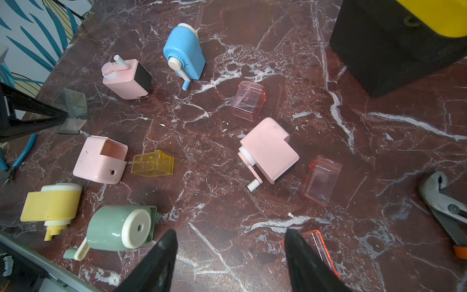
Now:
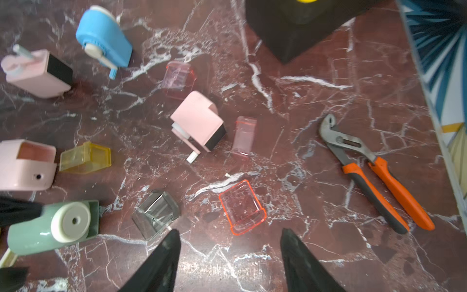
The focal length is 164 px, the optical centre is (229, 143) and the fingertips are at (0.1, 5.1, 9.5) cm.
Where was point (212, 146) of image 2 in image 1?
[278, 179]
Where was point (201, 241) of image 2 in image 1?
[253, 283]
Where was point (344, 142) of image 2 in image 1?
[460, 214]
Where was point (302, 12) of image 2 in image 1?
[436, 47]
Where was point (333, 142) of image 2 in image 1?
[442, 210]
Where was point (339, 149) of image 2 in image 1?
[451, 221]
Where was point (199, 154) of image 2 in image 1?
[261, 183]
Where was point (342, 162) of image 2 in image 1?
[453, 239]
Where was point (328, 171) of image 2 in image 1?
[429, 245]
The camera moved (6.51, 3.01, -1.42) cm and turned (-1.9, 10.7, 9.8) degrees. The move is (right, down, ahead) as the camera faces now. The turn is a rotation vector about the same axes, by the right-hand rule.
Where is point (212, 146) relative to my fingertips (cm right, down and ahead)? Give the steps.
Match in image 1: (278, 179)
Lens distortion: small
Corrected for the turn = (278, 179) rotated by (1.9, -10.7, -9.8) degrees = (251, 166)
Shift in x = 251 - 212 = 39 px
Pixels from centre = 251 - 229 = 22 px
Depth = (focal length * move right - pixels from centre * move ahead) / shift = (164 * 6.51 - 22 * (-1.42)) / 39 = (1067.64 - (-31.24)) / 39 = 1098.88 / 39 = 28.2 cm
Right of the camera = (x - centre x) * depth / focal length = (212 - 229) * 28.2 / 164 = -2.9 cm
Down from the camera = (y - centre y) * depth / focal length = (146 - 143) * 28.2 / 164 = 0.5 cm
Offset = (right, down, depth) - fingertips = (-2.9, 0.5, 28.2) - (0.1, 5.1, 9.5) = (-3.0, -4.6, 18.7) cm
Between the fingers? no
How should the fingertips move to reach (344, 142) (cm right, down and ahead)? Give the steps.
Match in image 1: (460, 214)
Lens distortion: small
Corrected for the turn = (460, 214) rotated by (1.9, -10.7, -9.8) degrees = (392, 165)
Shift in x = 392 - 344 = 48 px
Pixels from centre = 392 - 229 = 163 px
Depth = (focal length * move right - pixels from centre * move ahead) / shift = (164 * 6.51 - 163 * (-1.42)) / 48 = (1067.64 - (-231.46)) / 48 = 1299.1 / 48 = 27.1 cm
Right of the camera = (x - centre x) * depth / focal length = (344 - 229) * 27.1 / 164 = 19.0 cm
Down from the camera = (y - centre y) * depth / focal length = (142 - 143) * 27.1 / 164 = -0.2 cm
Offset = (right, down, depth) - fingertips = (19.0, -0.2, 27.1) - (0.1, 5.1, 9.5) = (18.9, -5.3, 17.6) cm
Between the fingers? no
